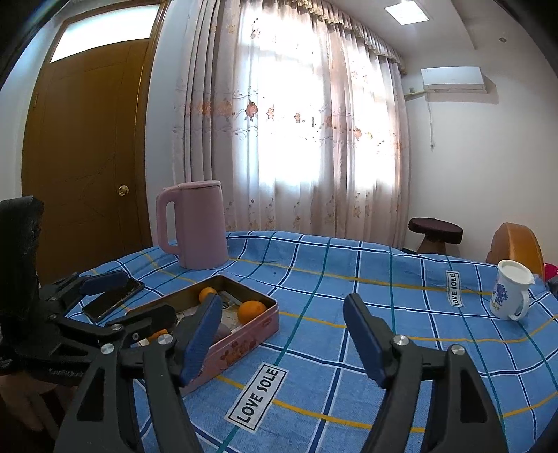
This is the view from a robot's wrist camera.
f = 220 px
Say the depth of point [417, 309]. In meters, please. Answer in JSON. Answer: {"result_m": 0.320}
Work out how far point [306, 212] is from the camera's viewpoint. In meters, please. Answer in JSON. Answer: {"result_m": 1.458}
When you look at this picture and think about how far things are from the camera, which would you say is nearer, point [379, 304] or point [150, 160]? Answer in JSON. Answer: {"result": "point [379, 304]"}
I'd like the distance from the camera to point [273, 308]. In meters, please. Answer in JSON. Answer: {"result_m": 0.290}
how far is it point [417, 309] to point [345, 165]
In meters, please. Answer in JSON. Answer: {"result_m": 1.432}
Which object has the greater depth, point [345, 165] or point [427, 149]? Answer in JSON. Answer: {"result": "point [427, 149]"}
